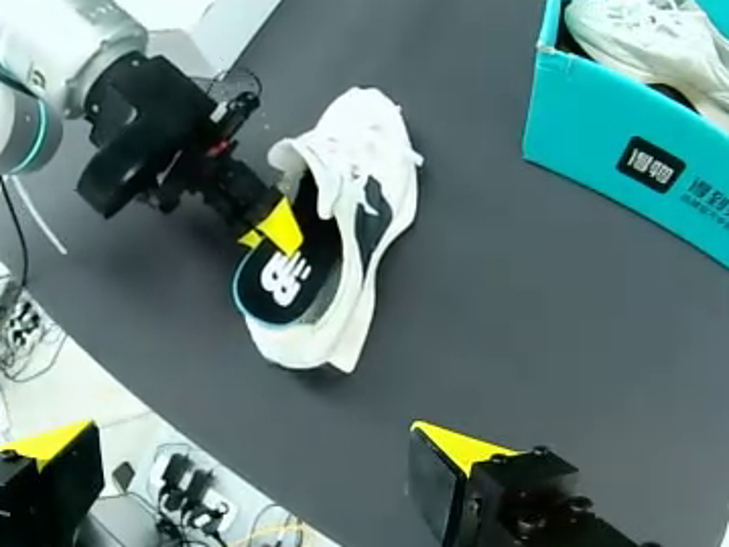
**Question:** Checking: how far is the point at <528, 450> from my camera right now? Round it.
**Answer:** 0.34 metres

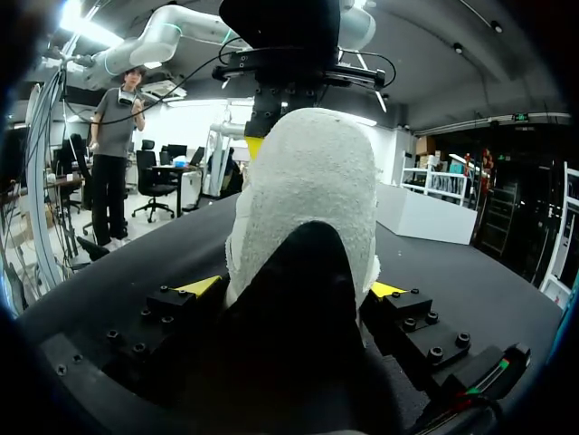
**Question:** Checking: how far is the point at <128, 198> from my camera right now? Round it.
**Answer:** 2.95 metres

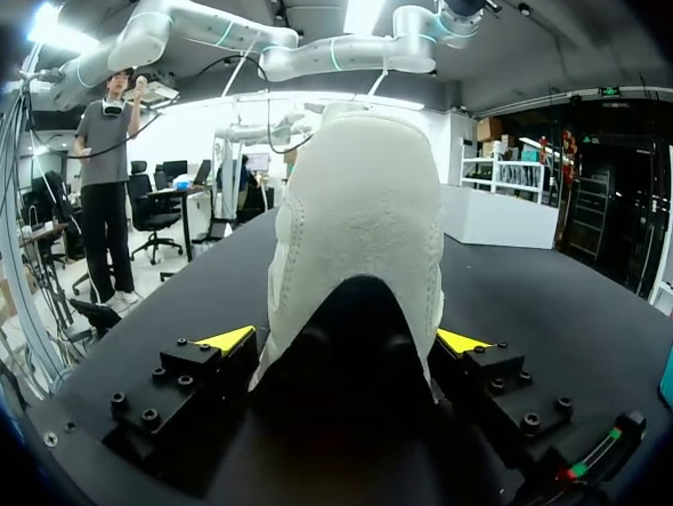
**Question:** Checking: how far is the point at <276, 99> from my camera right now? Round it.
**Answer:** 3.83 metres

